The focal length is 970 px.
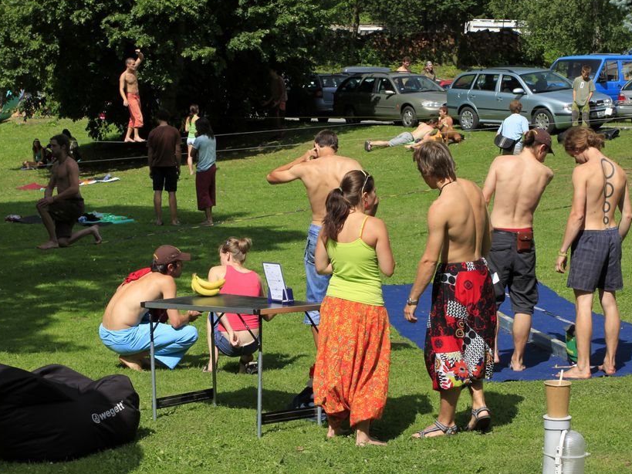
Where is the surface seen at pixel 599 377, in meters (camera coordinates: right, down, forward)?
(2.20, 1.09, 7.54)

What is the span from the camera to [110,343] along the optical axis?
8.05 meters

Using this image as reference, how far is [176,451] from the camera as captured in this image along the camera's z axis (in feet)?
19.5

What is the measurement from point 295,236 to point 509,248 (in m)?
7.50

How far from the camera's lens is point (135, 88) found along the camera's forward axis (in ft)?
73.2

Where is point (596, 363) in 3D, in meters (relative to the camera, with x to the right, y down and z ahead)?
(2.32, 1.05, 8.03)

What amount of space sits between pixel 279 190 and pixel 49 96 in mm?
10234

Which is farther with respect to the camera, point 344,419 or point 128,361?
point 128,361

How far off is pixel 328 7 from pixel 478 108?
29.1ft

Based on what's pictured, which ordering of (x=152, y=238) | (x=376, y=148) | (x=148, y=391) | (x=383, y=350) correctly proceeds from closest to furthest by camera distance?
(x=383, y=350) < (x=148, y=391) < (x=152, y=238) < (x=376, y=148)

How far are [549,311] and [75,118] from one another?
2035 centimetres

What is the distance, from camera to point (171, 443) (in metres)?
6.13

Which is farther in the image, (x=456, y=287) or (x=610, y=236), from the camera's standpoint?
(x=610, y=236)

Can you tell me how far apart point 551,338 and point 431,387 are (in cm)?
165

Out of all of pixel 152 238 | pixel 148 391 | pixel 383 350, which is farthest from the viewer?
pixel 152 238

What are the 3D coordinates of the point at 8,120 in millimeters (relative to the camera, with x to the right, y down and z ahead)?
(-12861, -4895, 40597)

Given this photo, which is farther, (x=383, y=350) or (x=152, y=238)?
(x=152, y=238)

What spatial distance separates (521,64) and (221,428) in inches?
1855

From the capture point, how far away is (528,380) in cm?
755

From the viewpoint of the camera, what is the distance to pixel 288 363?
8.37m

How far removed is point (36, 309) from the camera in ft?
35.3

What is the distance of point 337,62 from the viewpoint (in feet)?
167

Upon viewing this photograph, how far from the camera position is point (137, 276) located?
8207 millimetres
